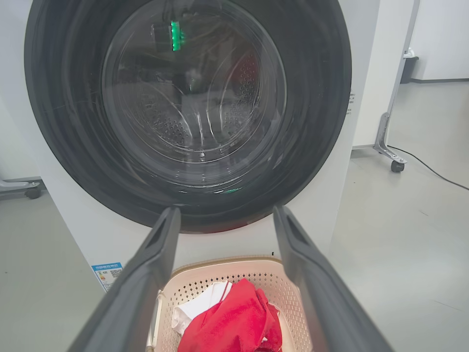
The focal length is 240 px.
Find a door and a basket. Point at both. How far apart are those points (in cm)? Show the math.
Door: at (71, 122), depth ≈ 33.3 cm
Basket: at (199, 281), depth ≈ 49.4 cm
Difference across the image ≈ 34.2 cm
Depth difference = 49.4 - 33.3 = 16.1 cm
Straight-line distance = √(difference across the image² + depth difference²) = √(34.2² + 16.1²) = 37.8 cm
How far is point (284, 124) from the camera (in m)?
0.397
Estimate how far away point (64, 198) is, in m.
0.422
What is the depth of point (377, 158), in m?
1.136
